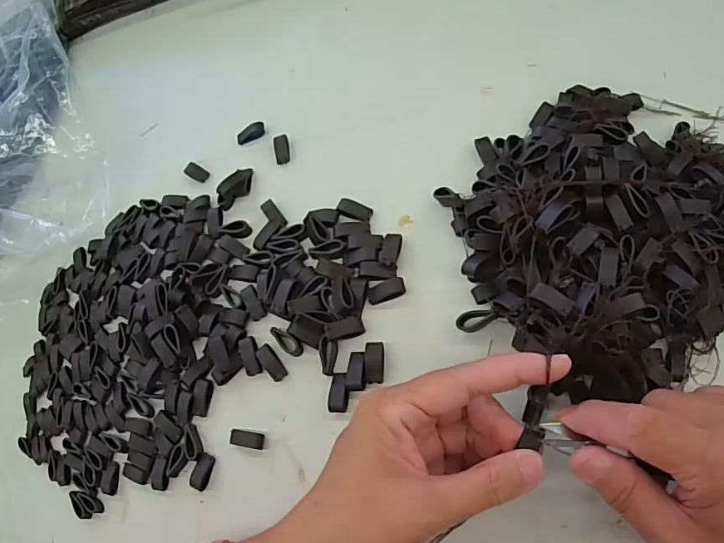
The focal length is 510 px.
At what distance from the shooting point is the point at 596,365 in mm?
232

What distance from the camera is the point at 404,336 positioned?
29.2 cm

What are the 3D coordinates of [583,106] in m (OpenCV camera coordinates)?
(0.140, -0.116, 0.305)

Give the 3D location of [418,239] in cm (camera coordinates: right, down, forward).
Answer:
(3.5, -2.0, 31.5)

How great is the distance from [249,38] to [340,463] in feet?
1.33

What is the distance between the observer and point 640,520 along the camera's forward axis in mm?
170

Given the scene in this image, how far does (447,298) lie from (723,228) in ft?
0.56

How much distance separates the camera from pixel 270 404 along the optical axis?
0.29m

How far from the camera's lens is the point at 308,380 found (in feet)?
0.97

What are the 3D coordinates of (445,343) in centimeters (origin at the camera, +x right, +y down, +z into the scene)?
(4.7, 4.1, 28.3)

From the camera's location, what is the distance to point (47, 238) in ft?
1.20

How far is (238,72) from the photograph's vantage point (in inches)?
16.95

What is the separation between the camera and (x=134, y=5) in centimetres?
53.1

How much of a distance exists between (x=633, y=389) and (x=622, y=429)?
0.06m

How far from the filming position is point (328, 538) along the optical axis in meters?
0.18
